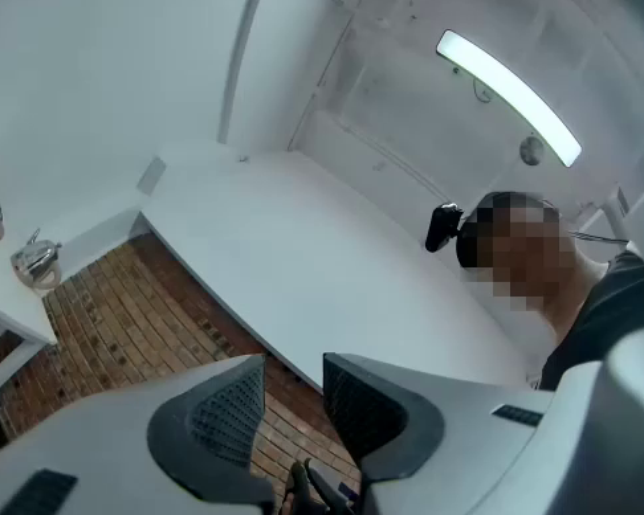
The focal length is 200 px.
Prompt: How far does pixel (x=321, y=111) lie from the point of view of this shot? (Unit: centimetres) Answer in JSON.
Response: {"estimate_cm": 178}

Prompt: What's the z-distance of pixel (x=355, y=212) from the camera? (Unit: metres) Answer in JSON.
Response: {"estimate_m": 1.76}

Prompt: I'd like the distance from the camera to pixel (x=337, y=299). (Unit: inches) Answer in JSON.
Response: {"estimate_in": 44}

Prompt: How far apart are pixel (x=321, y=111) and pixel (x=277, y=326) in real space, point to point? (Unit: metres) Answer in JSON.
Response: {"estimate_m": 2.03}

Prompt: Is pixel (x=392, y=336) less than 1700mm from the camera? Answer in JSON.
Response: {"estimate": true}

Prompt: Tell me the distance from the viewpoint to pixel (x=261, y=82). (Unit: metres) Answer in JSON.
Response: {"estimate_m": 1.05}

